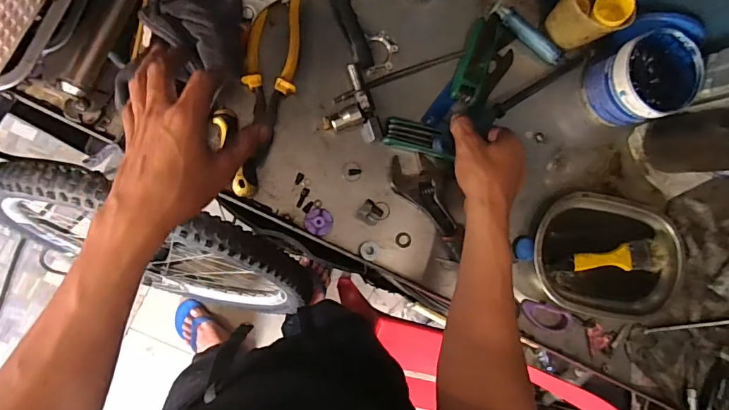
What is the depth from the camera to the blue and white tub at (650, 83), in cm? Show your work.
Opposite edges: (584, 97), (703, 58)
True span across the view ≈ 15.9 cm
Span in the image = √((703 - 584)² + (97 - 58)²) = 125 px
Focal length ≈ 450 px
Depth = focal length × true span / span in the image = 450 × 15.9 / 125 = 57.2 cm
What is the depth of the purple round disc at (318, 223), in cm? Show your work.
Opposite edges: (303, 222), (333, 222)
True span across the view ≈ 3.6 cm
Span in the image = 333 - 303 = 30 px
Depth = focal length × true span / span in the image = 450 × 3.6 / 30 = 54.0 cm
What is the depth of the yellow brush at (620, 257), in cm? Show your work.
Opposite edges: (573, 256), (668, 257)
True span across the view ≈ 12.8 cm
Span in the image = √((668 - 573)² + (257 - 256)²) = 95 px
Depth = focal length × true span / span in the image = 450 × 12.8 / 95 = 60.6 cm
